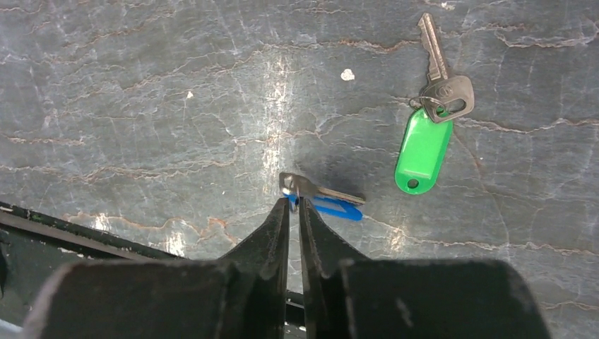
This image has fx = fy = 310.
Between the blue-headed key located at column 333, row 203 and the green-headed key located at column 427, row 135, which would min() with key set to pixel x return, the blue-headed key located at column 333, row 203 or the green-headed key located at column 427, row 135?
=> the blue-headed key
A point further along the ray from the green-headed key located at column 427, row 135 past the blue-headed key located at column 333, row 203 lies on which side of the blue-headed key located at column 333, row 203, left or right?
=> left
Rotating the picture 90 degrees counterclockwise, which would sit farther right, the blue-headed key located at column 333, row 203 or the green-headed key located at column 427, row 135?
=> the blue-headed key
